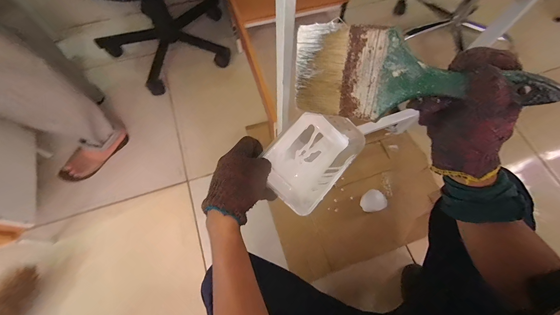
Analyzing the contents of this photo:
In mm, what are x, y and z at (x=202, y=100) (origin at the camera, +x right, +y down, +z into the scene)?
(-292, -217, 945)

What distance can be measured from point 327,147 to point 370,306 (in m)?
0.525

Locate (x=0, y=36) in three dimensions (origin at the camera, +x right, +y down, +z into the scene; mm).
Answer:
(-554, -241, 494)

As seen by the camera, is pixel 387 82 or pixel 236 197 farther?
pixel 236 197

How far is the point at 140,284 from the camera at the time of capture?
76.2 centimetres

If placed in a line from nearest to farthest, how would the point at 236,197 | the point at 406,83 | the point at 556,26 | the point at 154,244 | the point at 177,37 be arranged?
the point at 406,83, the point at 236,197, the point at 154,244, the point at 177,37, the point at 556,26

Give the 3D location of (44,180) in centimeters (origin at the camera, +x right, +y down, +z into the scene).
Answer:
(-81.8, 7.9, 86.5)

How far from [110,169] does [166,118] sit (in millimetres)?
325

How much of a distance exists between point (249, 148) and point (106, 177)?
96.3 centimetres

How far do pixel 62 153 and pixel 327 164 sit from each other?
995 mm

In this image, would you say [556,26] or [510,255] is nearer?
[510,255]

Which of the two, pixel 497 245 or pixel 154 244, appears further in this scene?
pixel 154 244

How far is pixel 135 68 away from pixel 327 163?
102.9 centimetres

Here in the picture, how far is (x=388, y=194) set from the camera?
828mm

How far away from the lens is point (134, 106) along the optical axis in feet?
3.668

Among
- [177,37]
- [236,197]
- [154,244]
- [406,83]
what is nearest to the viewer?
[406,83]

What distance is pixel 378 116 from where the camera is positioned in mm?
278

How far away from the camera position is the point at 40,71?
1.876 ft

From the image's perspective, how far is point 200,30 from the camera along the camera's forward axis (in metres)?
1.116

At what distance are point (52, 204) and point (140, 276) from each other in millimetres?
433

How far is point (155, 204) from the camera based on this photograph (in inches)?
33.29

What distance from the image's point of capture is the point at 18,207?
62.0 centimetres

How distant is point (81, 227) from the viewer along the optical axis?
78.7 centimetres
